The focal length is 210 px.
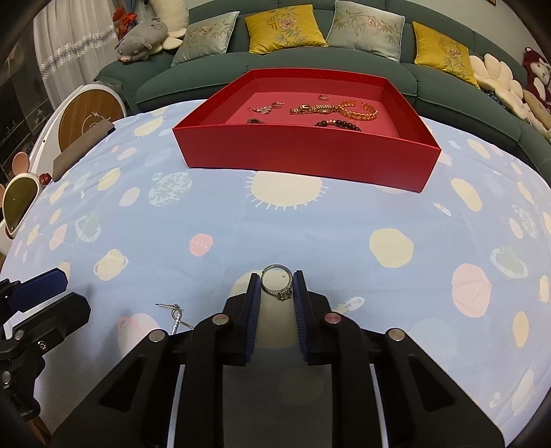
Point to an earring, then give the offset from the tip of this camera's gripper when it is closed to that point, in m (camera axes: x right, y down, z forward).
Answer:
(174, 315), offset (-0.066, 0.023, -0.013)

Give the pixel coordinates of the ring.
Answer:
(277,283)

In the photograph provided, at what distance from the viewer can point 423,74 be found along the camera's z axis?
570mm

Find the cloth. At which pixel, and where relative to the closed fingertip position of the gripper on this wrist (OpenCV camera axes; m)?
(310, 227), offset (0.024, -0.033, 0.020)

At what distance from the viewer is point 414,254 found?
12.6cm

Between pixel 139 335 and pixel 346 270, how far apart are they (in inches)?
5.73

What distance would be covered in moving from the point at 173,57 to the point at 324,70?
1.36 m

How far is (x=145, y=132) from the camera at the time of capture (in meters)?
0.30

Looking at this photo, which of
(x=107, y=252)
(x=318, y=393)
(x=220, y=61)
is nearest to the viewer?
(x=318, y=393)

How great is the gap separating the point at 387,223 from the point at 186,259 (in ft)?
0.50

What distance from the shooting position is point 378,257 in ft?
0.42

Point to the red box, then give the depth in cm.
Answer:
(303, 152), 16.4 cm

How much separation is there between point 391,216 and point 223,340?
0.14 meters

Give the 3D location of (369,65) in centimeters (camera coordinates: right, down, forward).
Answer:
(37.4, -62.9, 60.8)

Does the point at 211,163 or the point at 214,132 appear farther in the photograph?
the point at 211,163

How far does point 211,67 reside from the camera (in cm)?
75.1

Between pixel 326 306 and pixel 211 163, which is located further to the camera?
pixel 211 163

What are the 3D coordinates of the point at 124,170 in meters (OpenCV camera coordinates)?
(-0.212, -0.074, 0.234)

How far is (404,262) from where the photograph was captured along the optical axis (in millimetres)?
124

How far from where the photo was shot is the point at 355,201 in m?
0.16

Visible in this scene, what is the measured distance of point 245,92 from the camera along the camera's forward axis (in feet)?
0.99
